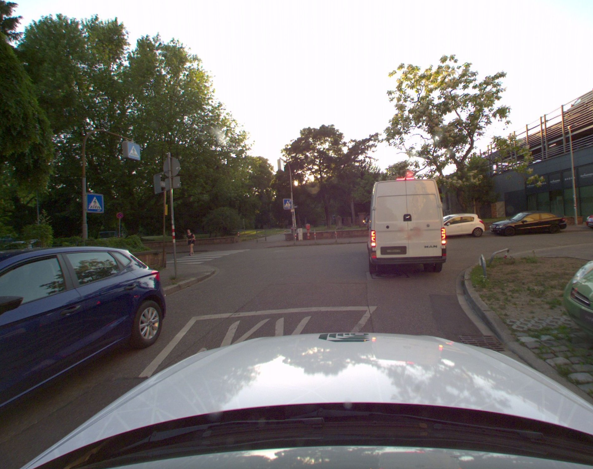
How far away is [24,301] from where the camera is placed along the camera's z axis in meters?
2.84

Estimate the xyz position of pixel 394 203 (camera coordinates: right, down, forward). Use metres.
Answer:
(2.55, -0.77, 7.54)

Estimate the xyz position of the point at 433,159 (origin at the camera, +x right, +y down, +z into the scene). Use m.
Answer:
(9.51, -5.09, 19.74)

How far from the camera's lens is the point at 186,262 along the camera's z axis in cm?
1671

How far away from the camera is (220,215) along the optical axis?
91.5 ft

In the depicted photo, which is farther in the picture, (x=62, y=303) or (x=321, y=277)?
(x=321, y=277)

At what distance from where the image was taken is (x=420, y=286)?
6.99 metres

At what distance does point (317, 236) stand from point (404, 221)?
681 inches

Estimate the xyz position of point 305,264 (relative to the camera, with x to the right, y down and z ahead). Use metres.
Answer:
(0.38, 1.08, 11.43)

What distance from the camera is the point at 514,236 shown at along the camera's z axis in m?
17.2

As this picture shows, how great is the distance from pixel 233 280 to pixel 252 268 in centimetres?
224

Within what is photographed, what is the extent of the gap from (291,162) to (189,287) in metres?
32.4

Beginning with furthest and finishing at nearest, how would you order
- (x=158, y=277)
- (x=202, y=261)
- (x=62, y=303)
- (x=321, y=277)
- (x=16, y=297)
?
1. (x=202, y=261)
2. (x=321, y=277)
3. (x=158, y=277)
4. (x=62, y=303)
5. (x=16, y=297)

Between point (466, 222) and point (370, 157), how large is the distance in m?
42.4

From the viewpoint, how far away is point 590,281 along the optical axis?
291cm

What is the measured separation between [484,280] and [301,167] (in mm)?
35375

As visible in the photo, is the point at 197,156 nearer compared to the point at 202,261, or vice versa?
the point at 202,261

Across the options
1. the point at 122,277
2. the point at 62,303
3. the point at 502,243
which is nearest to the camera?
the point at 62,303

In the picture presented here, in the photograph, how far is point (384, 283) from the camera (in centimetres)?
717

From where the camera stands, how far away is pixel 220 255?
1861 cm

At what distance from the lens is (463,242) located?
1505 centimetres

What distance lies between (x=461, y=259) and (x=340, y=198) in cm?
2948

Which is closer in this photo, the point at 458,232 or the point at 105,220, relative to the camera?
the point at 458,232
